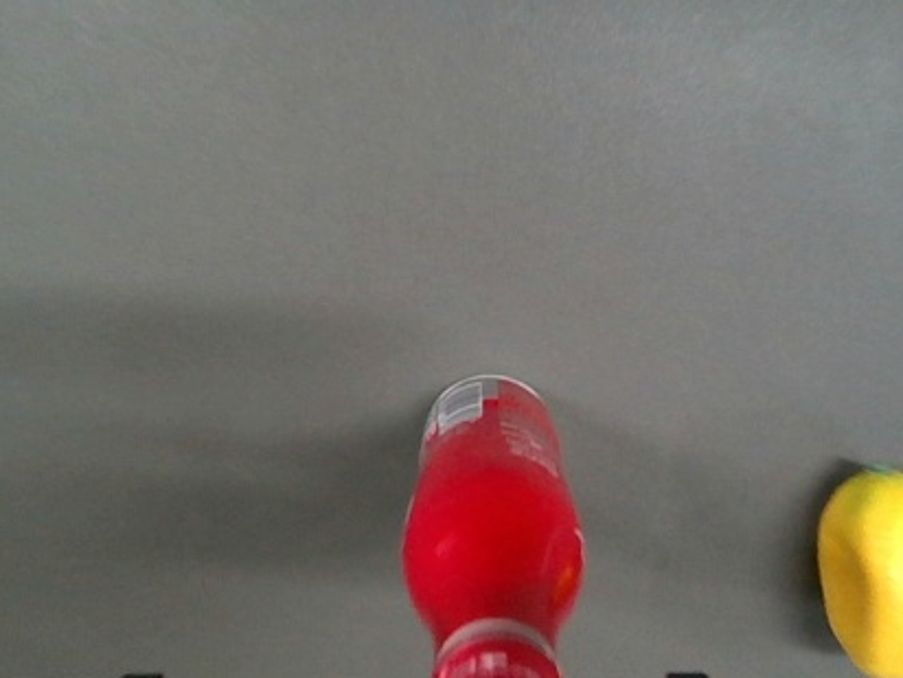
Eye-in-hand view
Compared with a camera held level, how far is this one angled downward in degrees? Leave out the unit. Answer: 79
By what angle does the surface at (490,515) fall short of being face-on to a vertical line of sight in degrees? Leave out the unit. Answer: 69
